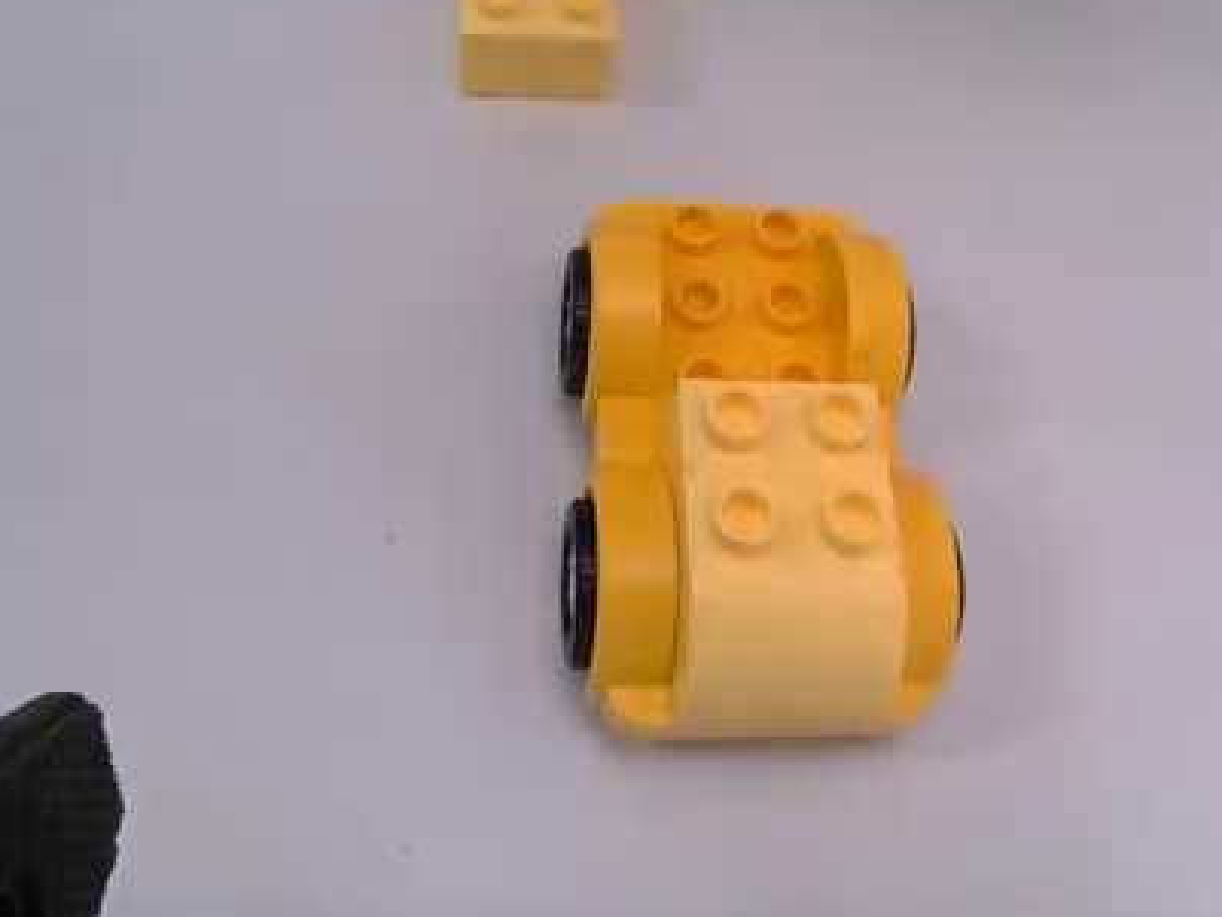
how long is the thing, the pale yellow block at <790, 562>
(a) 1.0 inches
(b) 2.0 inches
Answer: b
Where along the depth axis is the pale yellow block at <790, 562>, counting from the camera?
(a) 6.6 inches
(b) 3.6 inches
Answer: a
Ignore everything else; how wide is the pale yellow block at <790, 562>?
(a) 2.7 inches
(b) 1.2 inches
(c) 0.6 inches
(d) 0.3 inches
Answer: b
